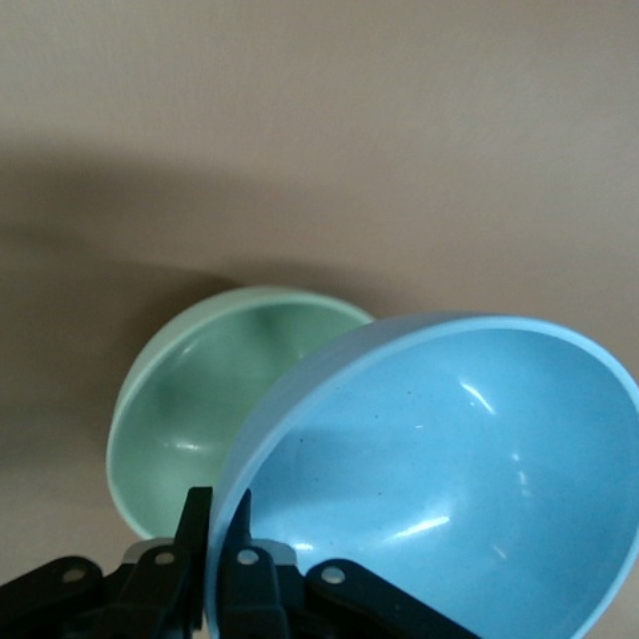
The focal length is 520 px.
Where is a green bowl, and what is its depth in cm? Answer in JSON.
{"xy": [191, 386], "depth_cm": 22.5}
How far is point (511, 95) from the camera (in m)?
0.237
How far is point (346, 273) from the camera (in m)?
0.250
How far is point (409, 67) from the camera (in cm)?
21.8
